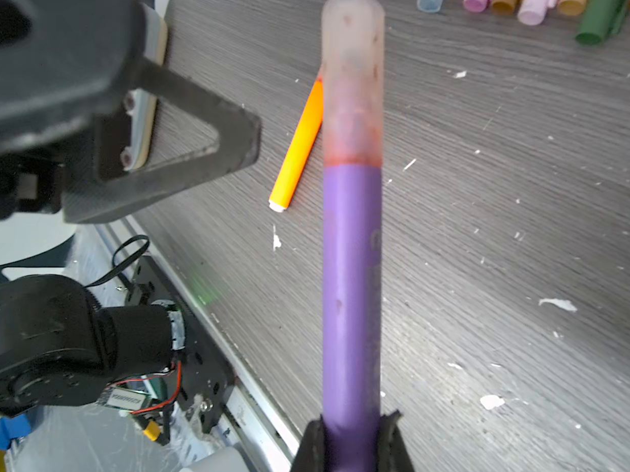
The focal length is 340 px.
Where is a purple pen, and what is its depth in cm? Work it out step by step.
Position in the image: (353, 17)
Endpoints: (323, 266), (380, 266)
Apparent span = 380 - 323 = 57 px
Actual span ≈ 1.3 cm
Depth = focal length · actual span / apparent span = 340 · 1.3 / 57 = 7.8 cm
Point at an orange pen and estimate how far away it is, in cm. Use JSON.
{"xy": [309, 123], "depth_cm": 26.5}
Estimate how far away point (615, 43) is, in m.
0.165
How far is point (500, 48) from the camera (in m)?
0.195
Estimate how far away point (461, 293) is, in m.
0.198
